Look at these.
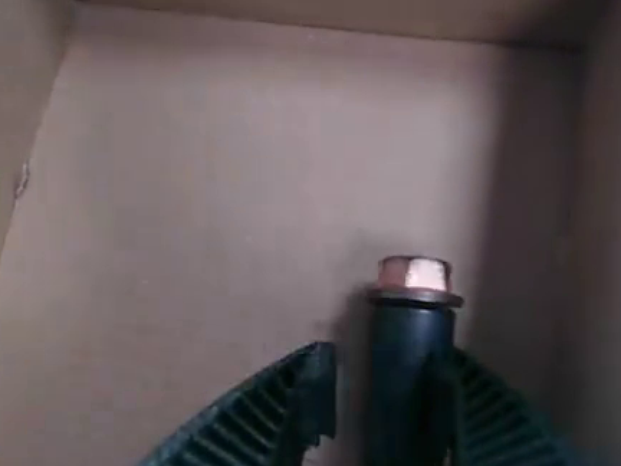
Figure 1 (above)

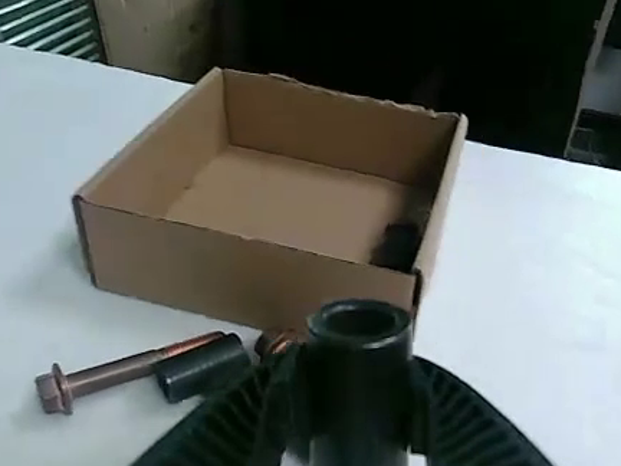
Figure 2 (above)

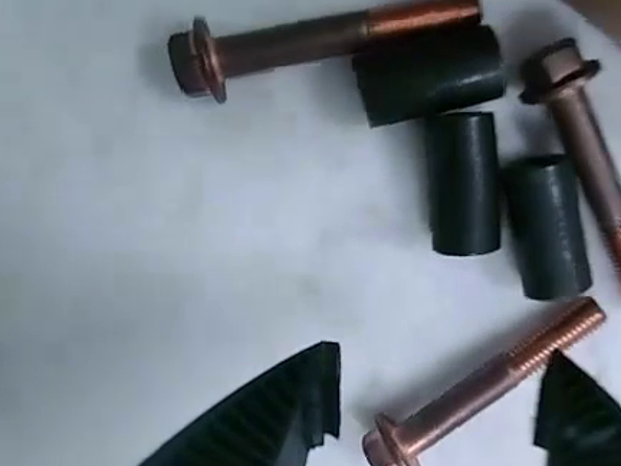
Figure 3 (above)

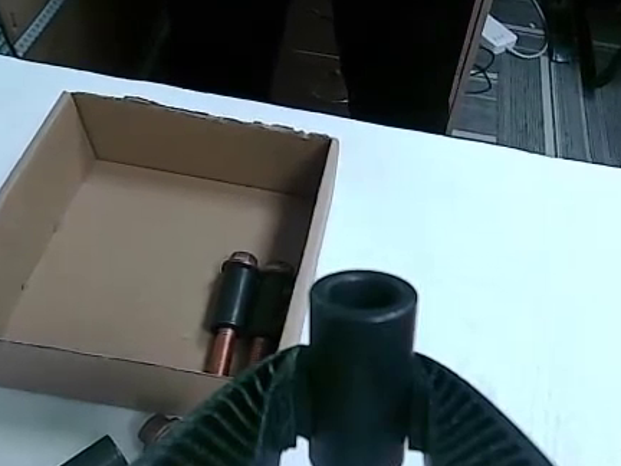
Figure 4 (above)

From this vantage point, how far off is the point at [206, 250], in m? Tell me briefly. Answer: That's 0.363 m.
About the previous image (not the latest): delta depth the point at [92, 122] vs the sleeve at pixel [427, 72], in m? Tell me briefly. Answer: Depth difference is 0.024 m.
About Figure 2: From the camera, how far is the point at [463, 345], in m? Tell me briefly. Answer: 0.289 m.
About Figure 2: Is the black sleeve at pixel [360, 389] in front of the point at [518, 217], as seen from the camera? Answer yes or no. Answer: yes
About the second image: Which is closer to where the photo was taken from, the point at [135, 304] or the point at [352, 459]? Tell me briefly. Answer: Closer: the point at [352, 459]
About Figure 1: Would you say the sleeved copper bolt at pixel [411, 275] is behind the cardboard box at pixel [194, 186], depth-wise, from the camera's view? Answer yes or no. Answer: no
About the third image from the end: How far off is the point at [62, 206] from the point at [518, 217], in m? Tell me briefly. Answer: Around 0.253 m.
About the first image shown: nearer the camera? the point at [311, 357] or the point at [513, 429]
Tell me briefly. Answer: I'd say the point at [513, 429].
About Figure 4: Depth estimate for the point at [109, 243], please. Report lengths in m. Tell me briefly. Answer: I'd say 0.364 m.
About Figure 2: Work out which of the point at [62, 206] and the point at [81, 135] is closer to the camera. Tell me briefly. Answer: the point at [62, 206]
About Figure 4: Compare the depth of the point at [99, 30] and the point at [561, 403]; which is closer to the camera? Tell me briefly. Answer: The point at [561, 403] is closest.
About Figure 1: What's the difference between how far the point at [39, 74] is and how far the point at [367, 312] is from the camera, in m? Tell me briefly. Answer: It's 0.026 m deeper.
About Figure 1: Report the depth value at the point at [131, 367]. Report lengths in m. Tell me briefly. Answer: That's 0.160 m.
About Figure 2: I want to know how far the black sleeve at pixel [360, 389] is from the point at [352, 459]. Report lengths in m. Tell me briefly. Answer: They're about 0.017 m apart.
